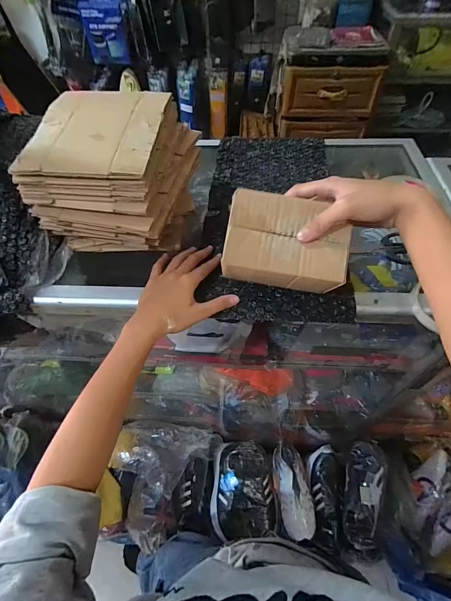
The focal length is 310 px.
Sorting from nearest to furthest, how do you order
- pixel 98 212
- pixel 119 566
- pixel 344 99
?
pixel 98 212, pixel 119 566, pixel 344 99

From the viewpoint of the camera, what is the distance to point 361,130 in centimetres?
144.9

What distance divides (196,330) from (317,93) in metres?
1.336

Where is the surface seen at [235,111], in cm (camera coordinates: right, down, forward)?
(5.5, -105.9, 172.4)

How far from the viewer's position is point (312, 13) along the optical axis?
138.9 cm

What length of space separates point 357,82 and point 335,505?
5.244 feet

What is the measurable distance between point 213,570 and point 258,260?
306mm

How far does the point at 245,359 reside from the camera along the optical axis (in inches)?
21.63

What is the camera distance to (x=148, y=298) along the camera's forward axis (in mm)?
399

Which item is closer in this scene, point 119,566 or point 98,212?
point 98,212

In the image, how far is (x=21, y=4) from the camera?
147.1 centimetres

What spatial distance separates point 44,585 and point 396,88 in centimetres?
203.6

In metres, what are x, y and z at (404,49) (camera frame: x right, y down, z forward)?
(0.814, -1.139, 1.400)

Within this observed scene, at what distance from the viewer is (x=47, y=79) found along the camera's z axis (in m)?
1.606

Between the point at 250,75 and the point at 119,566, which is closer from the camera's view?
the point at 119,566

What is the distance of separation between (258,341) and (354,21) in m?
1.701

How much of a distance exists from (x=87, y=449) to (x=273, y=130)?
1.832m

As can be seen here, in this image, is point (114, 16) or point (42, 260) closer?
point (42, 260)

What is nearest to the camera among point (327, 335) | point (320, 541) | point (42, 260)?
point (42, 260)

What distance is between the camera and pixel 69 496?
291mm

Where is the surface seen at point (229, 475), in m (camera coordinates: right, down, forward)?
(0.012, 0.543, 0.957)

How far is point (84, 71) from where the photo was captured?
1563mm

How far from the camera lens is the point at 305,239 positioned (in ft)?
1.056
